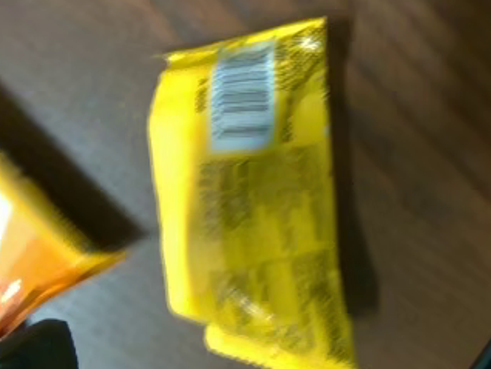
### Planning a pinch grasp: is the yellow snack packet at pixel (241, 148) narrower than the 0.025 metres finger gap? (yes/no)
No.

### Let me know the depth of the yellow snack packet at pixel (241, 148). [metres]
0.136 metres.

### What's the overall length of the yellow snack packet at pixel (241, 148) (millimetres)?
98 millimetres.

